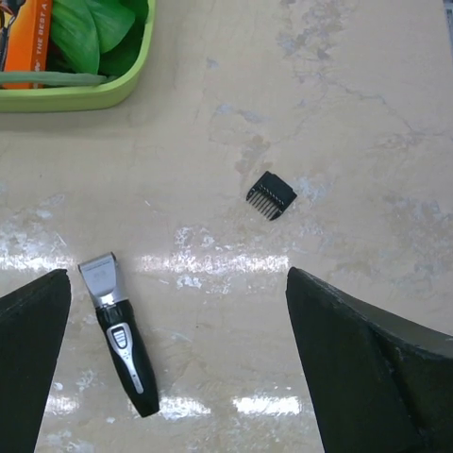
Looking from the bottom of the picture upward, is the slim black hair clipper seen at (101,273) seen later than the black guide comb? no
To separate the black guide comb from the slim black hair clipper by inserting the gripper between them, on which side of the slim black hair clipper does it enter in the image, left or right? right
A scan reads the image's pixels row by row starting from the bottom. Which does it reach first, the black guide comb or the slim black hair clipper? the slim black hair clipper
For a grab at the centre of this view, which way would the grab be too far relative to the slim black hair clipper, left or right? right
